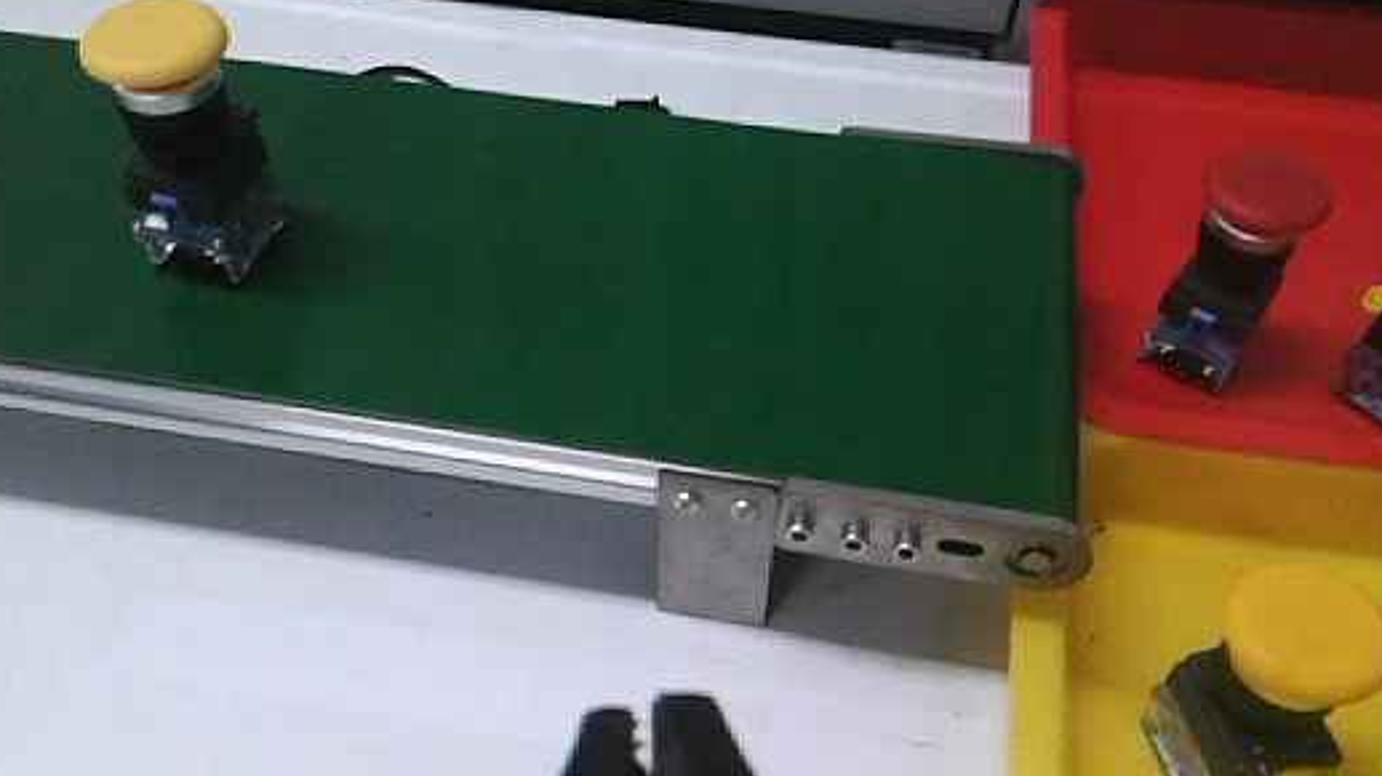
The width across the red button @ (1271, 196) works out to 0.037 m.
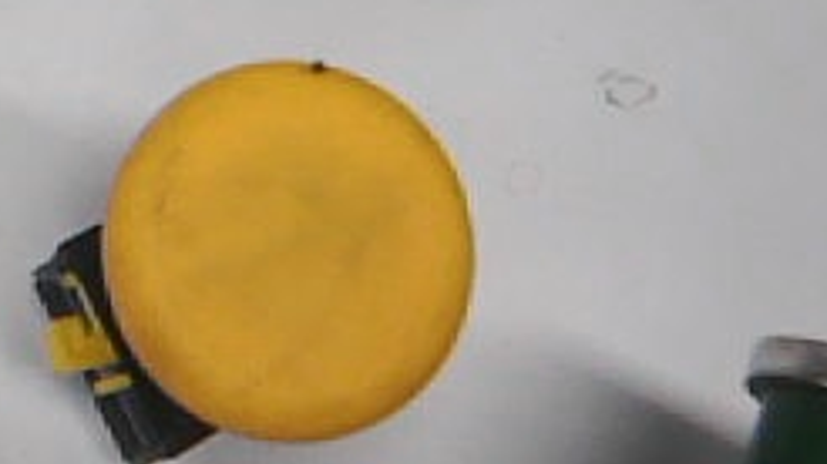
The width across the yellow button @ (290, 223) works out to 0.037 m.
